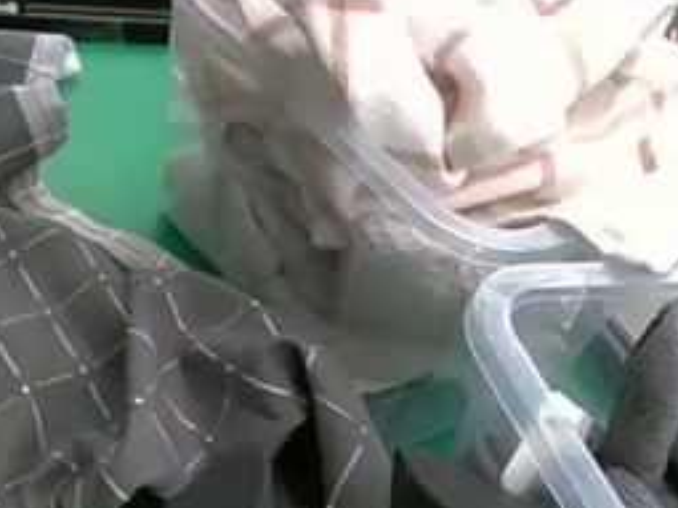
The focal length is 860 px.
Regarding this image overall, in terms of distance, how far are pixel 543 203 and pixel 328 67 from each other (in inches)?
3.77

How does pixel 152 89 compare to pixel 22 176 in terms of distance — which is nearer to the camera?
pixel 22 176

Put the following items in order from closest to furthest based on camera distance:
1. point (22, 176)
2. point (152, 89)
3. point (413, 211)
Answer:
point (413, 211) → point (22, 176) → point (152, 89)

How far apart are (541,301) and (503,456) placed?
0.167 feet

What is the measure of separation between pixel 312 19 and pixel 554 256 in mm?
128

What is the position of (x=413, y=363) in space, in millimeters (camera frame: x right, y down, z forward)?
(31, 48, 375)

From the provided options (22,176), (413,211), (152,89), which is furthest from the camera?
(152,89)

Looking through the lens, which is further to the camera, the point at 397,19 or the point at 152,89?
the point at 152,89

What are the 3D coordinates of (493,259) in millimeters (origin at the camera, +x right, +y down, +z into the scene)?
(52, 2, 303)

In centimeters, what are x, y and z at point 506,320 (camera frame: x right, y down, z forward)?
(5.0, 2.1, 26.9)

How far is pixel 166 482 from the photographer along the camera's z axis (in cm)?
30.6

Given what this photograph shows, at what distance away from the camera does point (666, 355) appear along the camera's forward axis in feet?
0.937

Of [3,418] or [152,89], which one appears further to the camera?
[152,89]

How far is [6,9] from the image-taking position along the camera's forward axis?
0.618m

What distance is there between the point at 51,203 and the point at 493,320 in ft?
0.931

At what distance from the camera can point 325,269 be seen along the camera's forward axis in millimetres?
388

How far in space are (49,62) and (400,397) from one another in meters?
0.325

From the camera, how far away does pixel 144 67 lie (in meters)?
0.630

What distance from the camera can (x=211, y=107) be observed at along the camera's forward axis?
1.328 ft

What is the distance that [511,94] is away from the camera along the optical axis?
343 mm

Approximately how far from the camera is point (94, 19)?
25.46 inches

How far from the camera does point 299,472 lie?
1.092ft

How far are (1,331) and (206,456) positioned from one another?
4.60 inches
